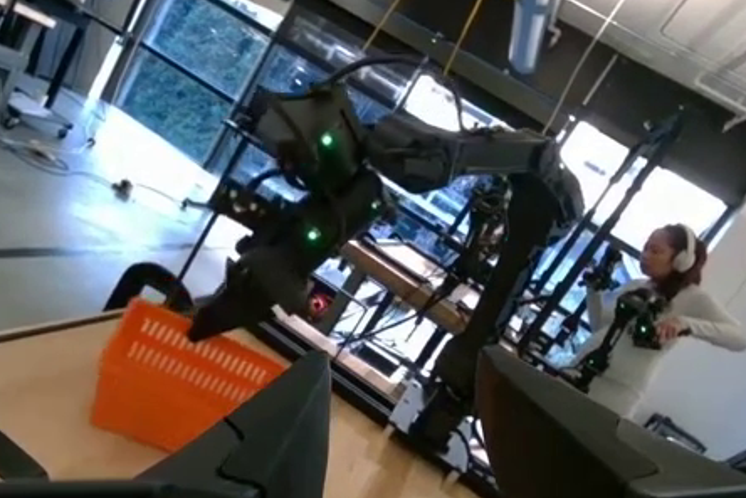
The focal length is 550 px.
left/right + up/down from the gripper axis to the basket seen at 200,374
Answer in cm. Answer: left 14.1, down 17.8
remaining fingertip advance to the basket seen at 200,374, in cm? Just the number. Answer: 31.0
